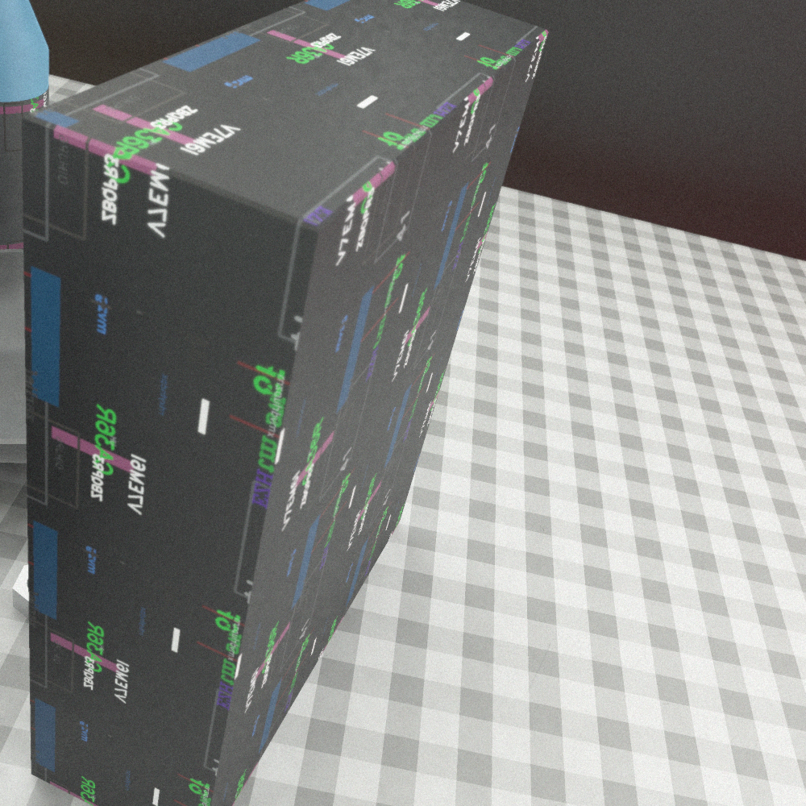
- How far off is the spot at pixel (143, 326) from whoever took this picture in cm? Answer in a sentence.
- In this image, the depth of the spot at pixel (143, 326) is roughly 19 centimeters.
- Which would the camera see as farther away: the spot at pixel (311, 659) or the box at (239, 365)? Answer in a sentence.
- Comparing the spot at pixel (311, 659) with the box at (239, 365), the object at greater depth is the spot at pixel (311, 659).
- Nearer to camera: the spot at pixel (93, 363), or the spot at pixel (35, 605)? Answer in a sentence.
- Out of the spot at pixel (93, 363) and the spot at pixel (35, 605), closest to the camera is the spot at pixel (93, 363).
